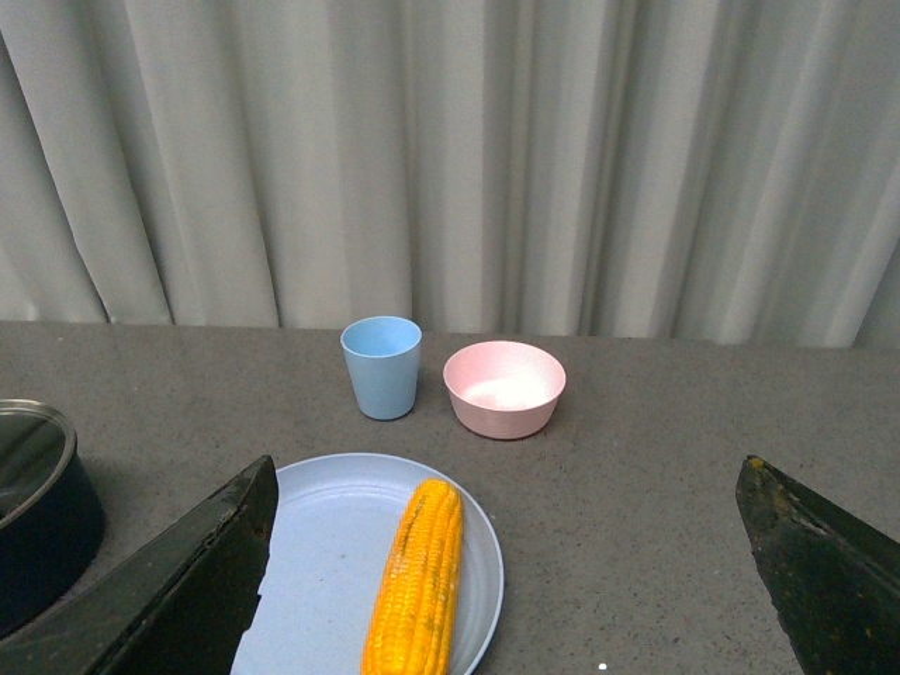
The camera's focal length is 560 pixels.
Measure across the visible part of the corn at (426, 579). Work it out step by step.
Physical span ≈ 4.9 cm
Opposite edges: (383, 574), (458, 584)
Span in the image = √((458 − 383)² + (584 − 574)²) = 76 px
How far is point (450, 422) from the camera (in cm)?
55.7
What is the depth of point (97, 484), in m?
0.488
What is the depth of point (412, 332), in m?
0.562
